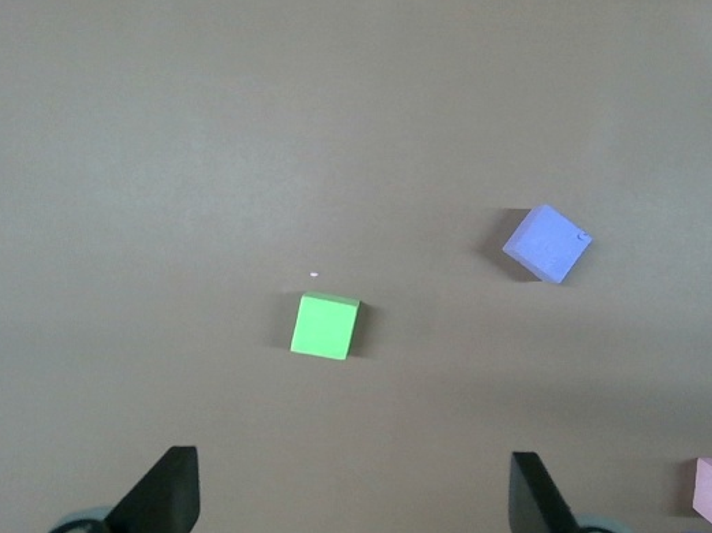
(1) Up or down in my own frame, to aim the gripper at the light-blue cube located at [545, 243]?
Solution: It's up in the gripper's frame.
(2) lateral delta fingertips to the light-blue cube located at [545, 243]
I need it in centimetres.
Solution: Probably 17.7 centimetres right.
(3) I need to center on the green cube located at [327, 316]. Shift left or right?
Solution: Going by the photo, left.
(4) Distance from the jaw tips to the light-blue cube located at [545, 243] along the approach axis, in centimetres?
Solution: Roughly 40.7 centimetres.
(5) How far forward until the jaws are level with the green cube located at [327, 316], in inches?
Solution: I'd say 15.6 inches.
